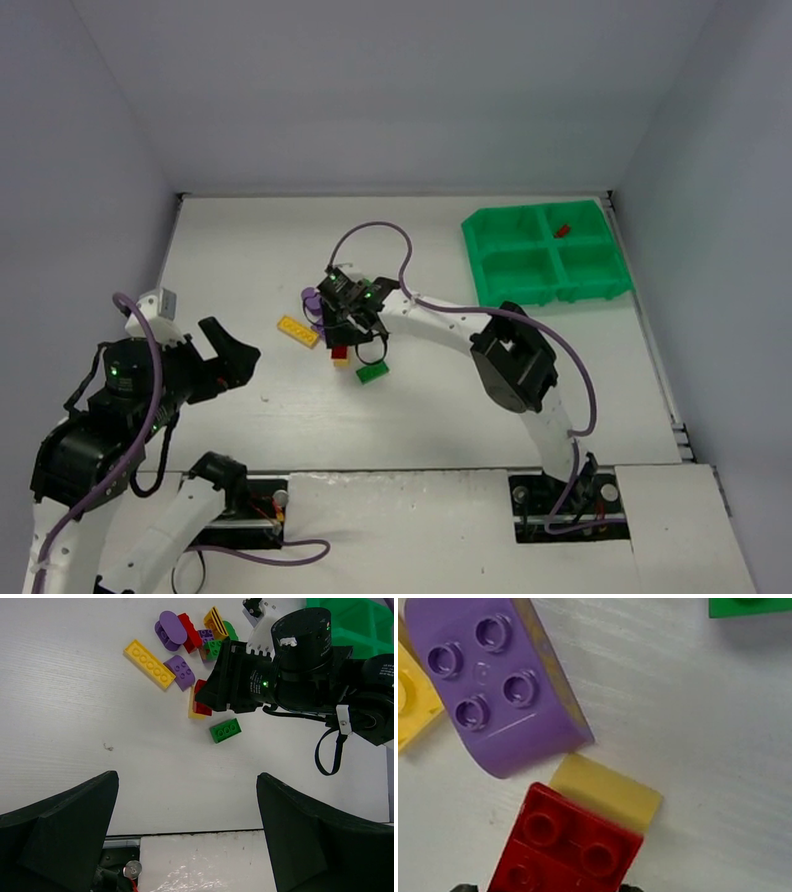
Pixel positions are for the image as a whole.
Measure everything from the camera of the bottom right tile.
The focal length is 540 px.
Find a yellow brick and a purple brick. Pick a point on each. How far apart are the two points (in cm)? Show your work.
Yellow brick: at (608, 791), depth ≈ 15.6 cm
Purple brick: at (496, 655), depth ≈ 14.2 cm
Gap in the image plane ≈ 4.7 cm
Depth gap = 15.6 - 14.2 = 1.4 cm
Straight-line distance = √(gap in the image plane² + depth gap²) = √(4.7² + 1.4²) = 4.9 cm
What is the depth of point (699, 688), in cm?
15.1
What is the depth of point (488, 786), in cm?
17.8
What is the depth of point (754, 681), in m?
0.146
